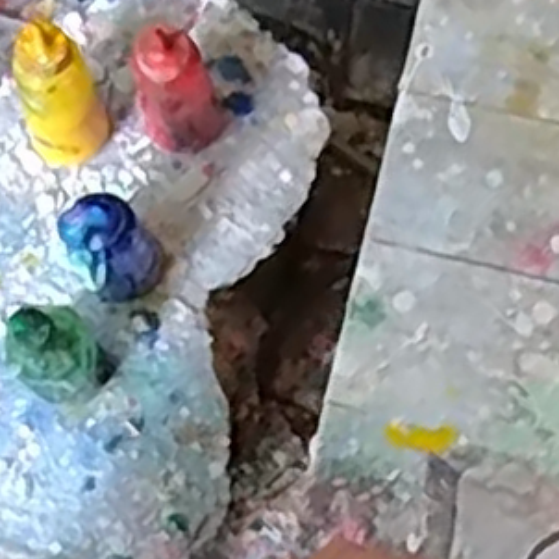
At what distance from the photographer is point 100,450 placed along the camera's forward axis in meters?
1.01

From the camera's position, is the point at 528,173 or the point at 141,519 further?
the point at 141,519

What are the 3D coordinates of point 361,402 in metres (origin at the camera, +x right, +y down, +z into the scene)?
(0.046, 0.068, 0.639)

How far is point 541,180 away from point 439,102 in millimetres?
77

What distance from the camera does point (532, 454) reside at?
24.75 inches

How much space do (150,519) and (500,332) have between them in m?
0.46

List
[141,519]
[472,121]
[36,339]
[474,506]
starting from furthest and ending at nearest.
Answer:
[141,519] → [36,339] → [472,121] → [474,506]

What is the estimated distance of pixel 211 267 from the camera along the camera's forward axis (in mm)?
1050

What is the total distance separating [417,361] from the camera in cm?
64.5

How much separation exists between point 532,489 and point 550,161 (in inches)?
7.56

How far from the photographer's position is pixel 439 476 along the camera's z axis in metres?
0.62

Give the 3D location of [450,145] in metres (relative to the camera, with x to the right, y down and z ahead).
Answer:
(0.103, -0.081, 0.679)

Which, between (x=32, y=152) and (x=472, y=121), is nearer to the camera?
(x=472, y=121)

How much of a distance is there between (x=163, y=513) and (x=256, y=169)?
327 millimetres

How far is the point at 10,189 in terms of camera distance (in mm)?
1062

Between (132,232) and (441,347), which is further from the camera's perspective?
(132,232)

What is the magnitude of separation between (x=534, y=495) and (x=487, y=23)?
28.6cm

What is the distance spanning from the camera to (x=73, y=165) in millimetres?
1055

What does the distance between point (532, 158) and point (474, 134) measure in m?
0.04

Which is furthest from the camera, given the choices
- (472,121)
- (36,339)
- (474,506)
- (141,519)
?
(141,519)

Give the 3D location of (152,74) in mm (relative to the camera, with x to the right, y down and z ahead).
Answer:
(-103, -167, 912)

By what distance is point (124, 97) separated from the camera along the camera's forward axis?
1083 mm

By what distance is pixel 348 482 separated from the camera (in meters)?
0.63
